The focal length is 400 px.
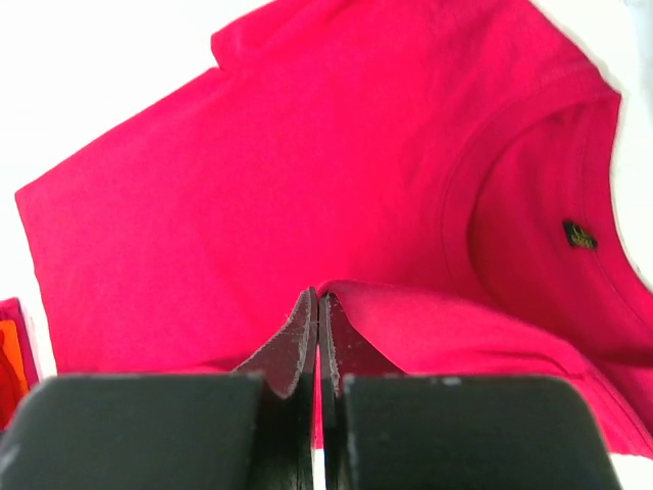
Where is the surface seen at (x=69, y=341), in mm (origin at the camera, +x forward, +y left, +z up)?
(500, 323, -121)

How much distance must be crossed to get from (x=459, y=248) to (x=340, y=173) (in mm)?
104

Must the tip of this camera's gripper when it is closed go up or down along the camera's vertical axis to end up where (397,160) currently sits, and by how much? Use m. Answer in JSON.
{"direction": "up", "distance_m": 0.081}

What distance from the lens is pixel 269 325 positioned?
0.345 metres

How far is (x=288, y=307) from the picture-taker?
1.099ft

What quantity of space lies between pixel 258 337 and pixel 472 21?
0.287 meters

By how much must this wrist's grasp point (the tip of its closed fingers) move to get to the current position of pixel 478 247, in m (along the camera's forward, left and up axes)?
(0.113, -0.103, 0.020)

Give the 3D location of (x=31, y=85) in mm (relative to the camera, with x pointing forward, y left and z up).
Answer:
(502, 374, 204)

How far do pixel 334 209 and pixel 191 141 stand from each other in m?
0.164

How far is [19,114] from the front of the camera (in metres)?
0.520

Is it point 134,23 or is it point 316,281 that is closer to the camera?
point 316,281

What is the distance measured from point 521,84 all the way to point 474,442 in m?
0.257

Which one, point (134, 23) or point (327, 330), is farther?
point (134, 23)

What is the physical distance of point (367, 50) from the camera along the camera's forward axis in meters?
0.283

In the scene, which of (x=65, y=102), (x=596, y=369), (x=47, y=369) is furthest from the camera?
(x=47, y=369)

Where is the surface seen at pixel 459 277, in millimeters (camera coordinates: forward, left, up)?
(265, -90, -21)

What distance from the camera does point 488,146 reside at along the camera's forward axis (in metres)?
0.252

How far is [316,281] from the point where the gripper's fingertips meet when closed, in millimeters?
174

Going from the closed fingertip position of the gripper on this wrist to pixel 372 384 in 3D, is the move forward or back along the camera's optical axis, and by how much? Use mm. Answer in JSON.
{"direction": "back", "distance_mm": 115}

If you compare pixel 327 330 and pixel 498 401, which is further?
pixel 327 330

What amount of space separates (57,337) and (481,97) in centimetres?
55.9

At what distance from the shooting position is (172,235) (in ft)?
1.298

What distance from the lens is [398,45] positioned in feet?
0.895

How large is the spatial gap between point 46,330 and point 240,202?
37.7 cm

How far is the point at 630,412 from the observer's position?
218mm

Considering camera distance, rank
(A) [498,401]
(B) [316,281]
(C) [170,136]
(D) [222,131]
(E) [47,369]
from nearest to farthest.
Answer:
1. (A) [498,401]
2. (B) [316,281]
3. (D) [222,131]
4. (C) [170,136]
5. (E) [47,369]

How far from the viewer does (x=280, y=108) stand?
0.325 meters
